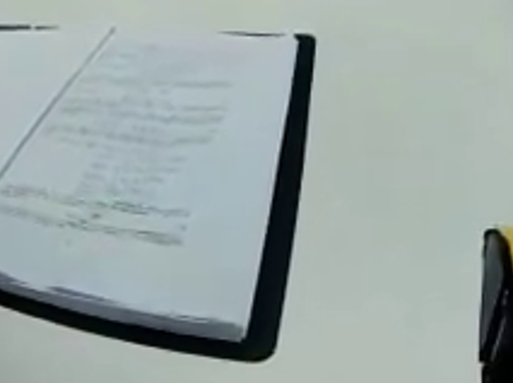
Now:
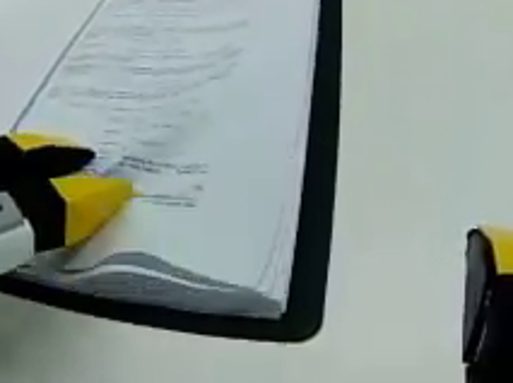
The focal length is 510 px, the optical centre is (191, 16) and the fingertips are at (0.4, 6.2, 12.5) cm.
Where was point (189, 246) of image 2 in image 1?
[169, 279]
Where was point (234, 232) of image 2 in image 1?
[208, 269]
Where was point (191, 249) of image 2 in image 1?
[171, 282]
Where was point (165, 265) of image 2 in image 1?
[146, 293]
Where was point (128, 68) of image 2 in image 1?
[118, 114]
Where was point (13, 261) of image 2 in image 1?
out of view
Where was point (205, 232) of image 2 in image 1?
[186, 268]
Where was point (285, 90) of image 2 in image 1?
[258, 152]
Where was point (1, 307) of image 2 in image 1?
out of view
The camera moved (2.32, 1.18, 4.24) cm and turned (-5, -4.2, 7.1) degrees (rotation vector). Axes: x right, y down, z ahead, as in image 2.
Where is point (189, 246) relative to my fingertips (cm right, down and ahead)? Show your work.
In image 1: (169, 279)
Lens distortion: noticeable, but triangulation still works here
Without the rotation = (169, 279) rotated by (5, 4.2, -7.1) degrees = (235, 224)
Shift in x = 235 - 189 = 46 px
Pixels from centre = 235 - 191 = 44 px
Depth = (focal length * move right - pixels from centre * move ahead) / shift = (510 * 2.32 - 44 * 4.24) / 46 = (1183.2 - 186.56) / 46 = 996.64 / 46 = 21.7 cm
Right of the camera ~ -0.1 cm
Down from the camera ~ 10.5 cm
Offset = (right, down, depth) - fingertips = (-0.1, 10.5, 21.7) - (0.4, 6.2, 12.5) = (-0.5, 4.3, 9.2) cm
Is that point where the fingertips would close? no
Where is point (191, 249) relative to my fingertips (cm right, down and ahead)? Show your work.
In image 1: (171, 282)
Lens distortion: noticeable, but triangulation still works here
Without the rotation = (171, 282) rotated by (5, 4.2, -7.1) degrees = (237, 226)
Shift in x = 237 - 191 = 46 px
Pixels from centre = 237 - 191 = 46 px
Depth = (focal length * move right - pixels from centre * move ahead) / shift = (510 * 2.32 - 46 * 4.24) / 46 = (1183.2 - 195.04) / 46 = 988.16 / 46 = 21.5 cm
Right of the camera ~ 0.0 cm
Down from the camera ~ 10.5 cm
Offset = (right, down, depth) - fingertips = (0.0, 10.5, 21.5) - (0.4, 6.2, 12.5) = (-0.4, 4.3, 9.0) cm
Is that point where the fingertips would close? no
